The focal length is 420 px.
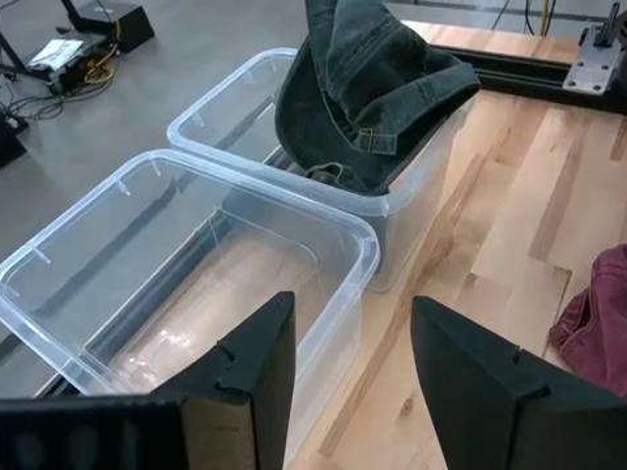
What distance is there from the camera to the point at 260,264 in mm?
475

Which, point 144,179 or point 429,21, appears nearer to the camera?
point 144,179

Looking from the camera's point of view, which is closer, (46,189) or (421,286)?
(421,286)

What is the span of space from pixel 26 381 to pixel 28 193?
1074 mm

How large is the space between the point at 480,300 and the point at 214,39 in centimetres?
299.3

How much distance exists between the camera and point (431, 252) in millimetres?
451

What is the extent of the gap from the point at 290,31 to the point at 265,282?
275.8 cm

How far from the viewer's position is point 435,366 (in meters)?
0.09

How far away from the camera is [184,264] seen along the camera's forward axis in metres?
0.47

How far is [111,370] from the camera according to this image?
414mm

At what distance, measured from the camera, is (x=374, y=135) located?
14.49 inches

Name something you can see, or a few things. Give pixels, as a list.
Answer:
- empty clear bin [179, 255]

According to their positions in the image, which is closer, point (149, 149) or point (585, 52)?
point (585, 52)

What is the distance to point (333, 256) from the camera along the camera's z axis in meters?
0.34

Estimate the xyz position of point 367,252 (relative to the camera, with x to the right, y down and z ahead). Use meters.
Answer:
(0.036, 0.012, 0.281)

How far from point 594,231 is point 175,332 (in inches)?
17.69

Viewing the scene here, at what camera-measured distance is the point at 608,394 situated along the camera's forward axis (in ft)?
0.20

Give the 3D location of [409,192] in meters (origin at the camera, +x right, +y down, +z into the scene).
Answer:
(0.070, -0.031, 0.309)
